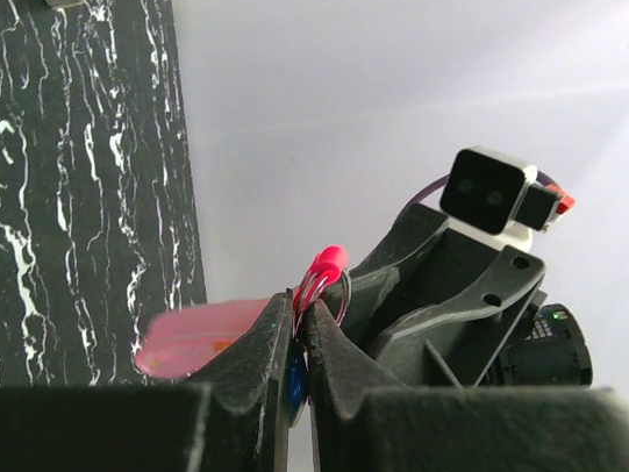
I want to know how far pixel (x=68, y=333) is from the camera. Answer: It's about 0.34 m away.
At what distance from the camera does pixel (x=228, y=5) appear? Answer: Roughly 0.76 m from the viewpoint.
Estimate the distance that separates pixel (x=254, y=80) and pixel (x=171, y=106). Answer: That's roughly 0.16 m.
